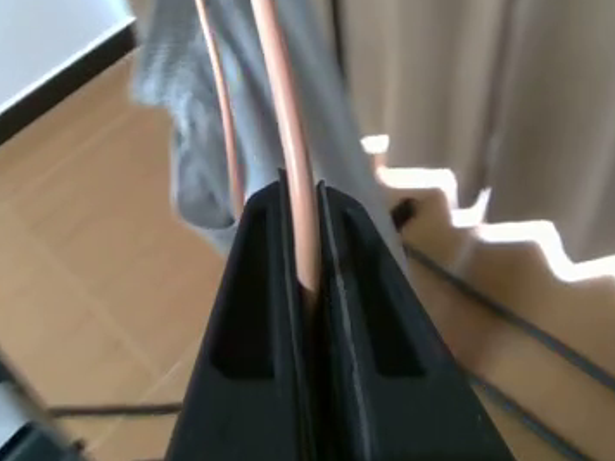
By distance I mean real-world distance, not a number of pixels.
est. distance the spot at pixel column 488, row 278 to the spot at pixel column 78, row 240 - 1014 mm
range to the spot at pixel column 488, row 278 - 1164 mm
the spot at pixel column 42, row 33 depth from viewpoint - 1696 mm
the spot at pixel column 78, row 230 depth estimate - 1474 mm
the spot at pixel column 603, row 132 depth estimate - 970 mm
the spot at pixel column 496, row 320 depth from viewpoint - 1117 mm
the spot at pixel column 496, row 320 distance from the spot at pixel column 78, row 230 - 1056 mm
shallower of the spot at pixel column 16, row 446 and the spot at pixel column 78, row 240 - the spot at pixel column 16, row 446
